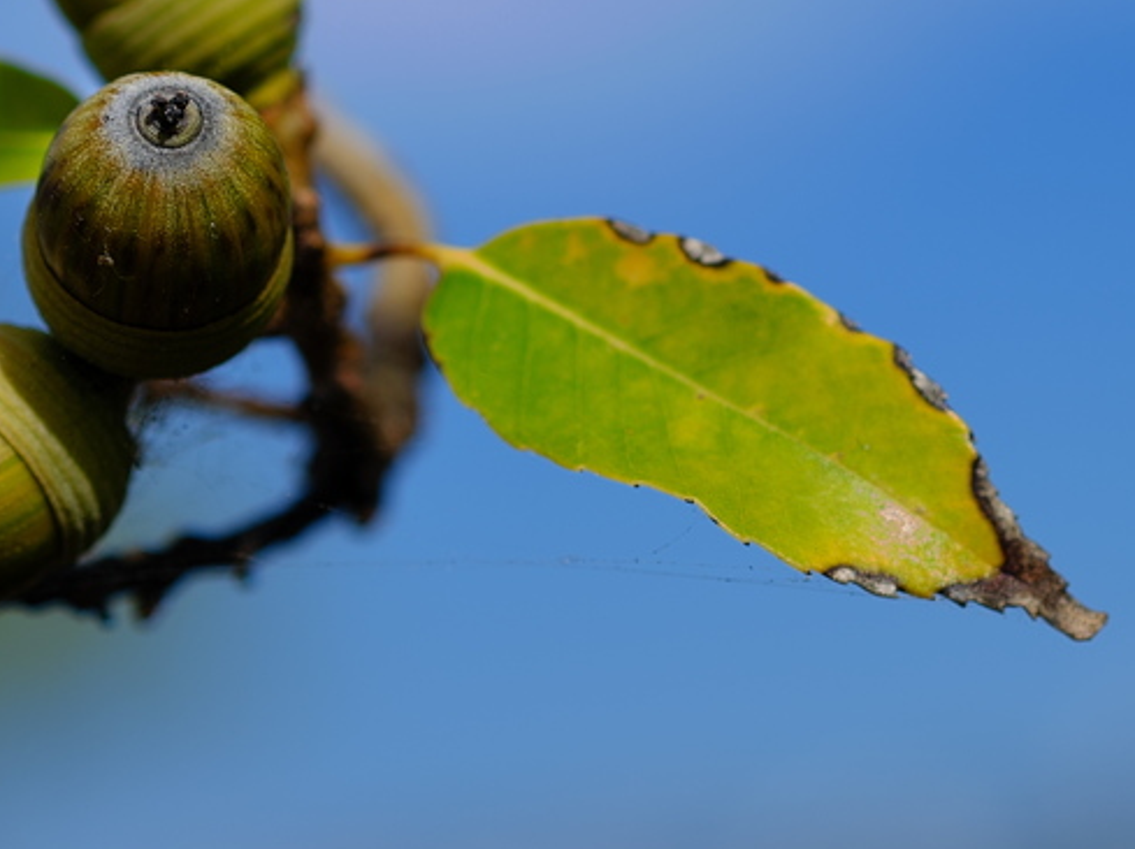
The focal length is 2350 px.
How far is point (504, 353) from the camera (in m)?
0.14
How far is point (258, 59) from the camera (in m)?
0.15
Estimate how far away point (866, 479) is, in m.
0.13
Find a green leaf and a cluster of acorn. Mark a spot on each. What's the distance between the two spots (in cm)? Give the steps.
Green leaf: pixel (736, 407), depth ≈ 13.6 cm
Cluster of acorn: pixel (94, 258), depth ≈ 12.7 cm
Difference in the image plane ≈ 3.6 cm
Depth difference = 13.6 - 12.7 = 0.9 cm
Distance = √(difference in the image plane² + depth difference²) = √(3.6² + 0.9²) = 3.7 cm
